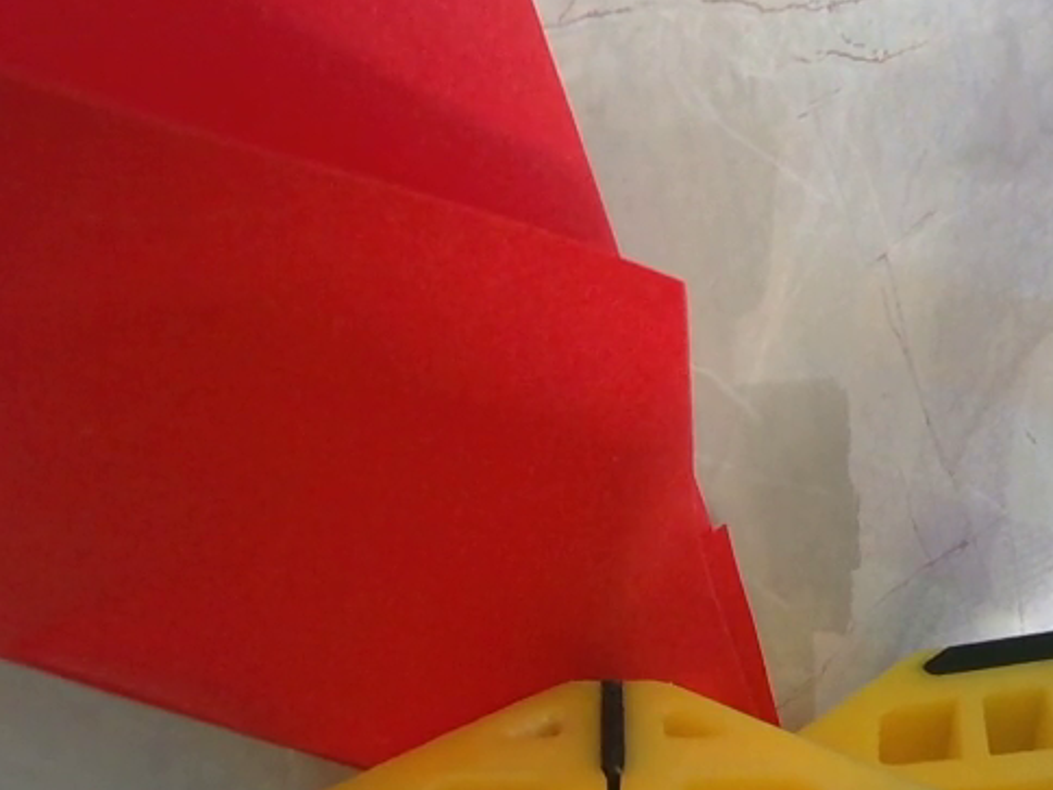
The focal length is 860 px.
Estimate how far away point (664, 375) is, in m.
0.085
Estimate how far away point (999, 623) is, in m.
0.158
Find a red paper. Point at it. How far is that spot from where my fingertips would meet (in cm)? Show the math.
Where the fingertips would meet: at (612, 726), depth ≈ 9.3 cm
Red paper: at (305, 455), depth ≈ 6.4 cm
Ahead = object depth - fingertip depth = 6.4 - 9.3 = -2.9 cm
Right of the fingertips ≈ -2.3 cm
Down from the fingertips ≈ -3.1 cm
Distance = √(ahead² + right² + down²) = √((-2.9)² + (-2.3)² + (-3.1)²) = 4.8 cm
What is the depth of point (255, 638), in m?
0.066
